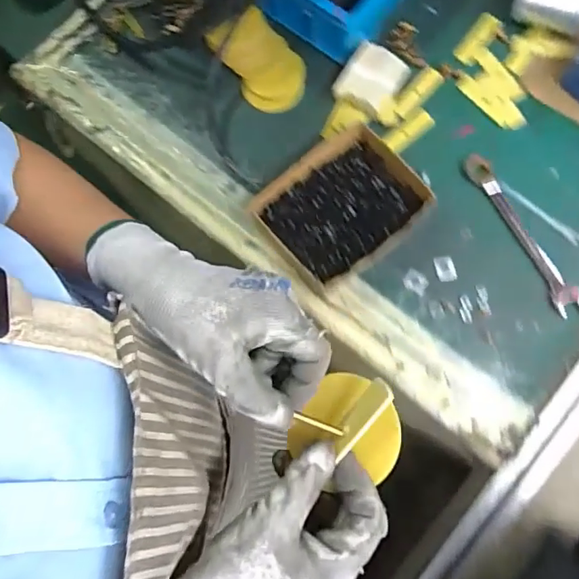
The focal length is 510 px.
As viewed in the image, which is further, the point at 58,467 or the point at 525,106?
the point at 525,106

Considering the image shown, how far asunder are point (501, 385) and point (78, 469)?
456 mm

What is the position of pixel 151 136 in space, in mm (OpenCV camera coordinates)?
(-179, -198, 655)

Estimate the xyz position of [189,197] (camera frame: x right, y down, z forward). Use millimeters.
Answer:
(-125, -115, 630)

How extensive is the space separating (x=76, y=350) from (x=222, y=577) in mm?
152

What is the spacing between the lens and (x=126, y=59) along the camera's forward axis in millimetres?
683

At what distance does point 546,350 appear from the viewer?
1.813ft

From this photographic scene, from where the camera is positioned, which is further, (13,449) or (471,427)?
(471,427)

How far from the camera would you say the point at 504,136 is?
61.8 cm

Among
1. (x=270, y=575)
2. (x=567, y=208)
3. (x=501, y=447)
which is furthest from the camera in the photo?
(x=567, y=208)

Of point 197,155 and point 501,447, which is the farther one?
point 197,155

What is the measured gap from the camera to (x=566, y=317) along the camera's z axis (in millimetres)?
558

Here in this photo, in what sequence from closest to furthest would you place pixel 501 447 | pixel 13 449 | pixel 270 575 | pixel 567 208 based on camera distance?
1. pixel 13 449
2. pixel 270 575
3. pixel 501 447
4. pixel 567 208

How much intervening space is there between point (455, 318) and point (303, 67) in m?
0.368

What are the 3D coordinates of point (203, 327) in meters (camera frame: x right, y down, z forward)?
(-0.048, 0.021, 0.283)

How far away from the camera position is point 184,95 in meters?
0.678

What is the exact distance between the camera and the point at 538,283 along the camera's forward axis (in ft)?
1.881

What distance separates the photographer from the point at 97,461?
0.242 meters

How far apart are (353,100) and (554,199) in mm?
268

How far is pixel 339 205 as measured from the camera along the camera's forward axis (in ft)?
1.948

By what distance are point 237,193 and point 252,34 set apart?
0.216 meters

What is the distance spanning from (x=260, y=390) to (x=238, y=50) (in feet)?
1.718

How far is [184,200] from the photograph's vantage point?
0.635 meters
